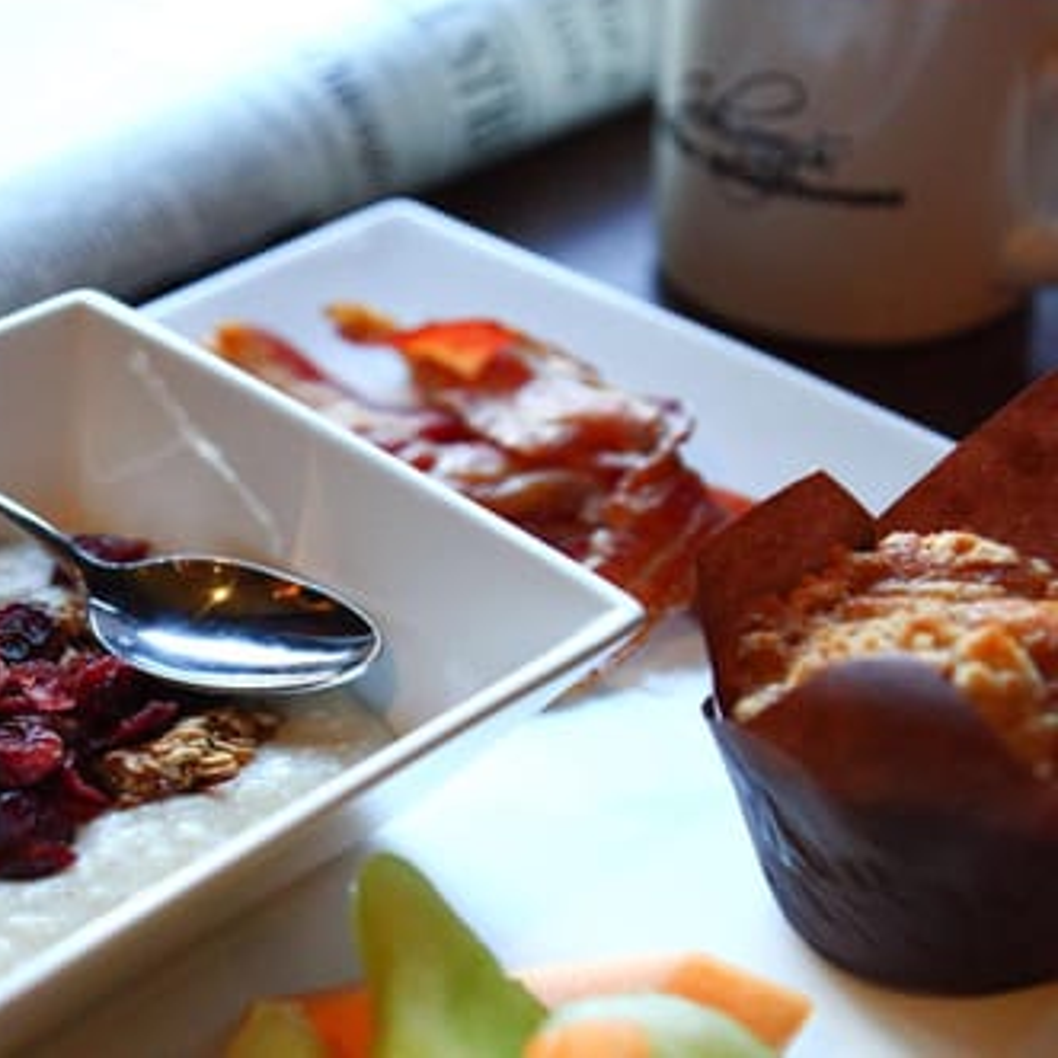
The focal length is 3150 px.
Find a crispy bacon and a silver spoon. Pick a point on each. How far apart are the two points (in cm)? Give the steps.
Crispy bacon: pixel (522, 439), depth: about 61.1 cm
Silver spoon: pixel (123, 599), depth: about 56.0 cm
Offset across the image: about 8.0 cm
Depth offset = 61.1 - 56.0 = 5.1 cm
Total distance = sqrt(offset across the image^2 + depth offset^2) = sqrt(8.0^2 + 5.1^2) = 9.5 cm
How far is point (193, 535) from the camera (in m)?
0.592
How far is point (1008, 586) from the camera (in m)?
0.506
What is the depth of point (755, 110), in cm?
65.3
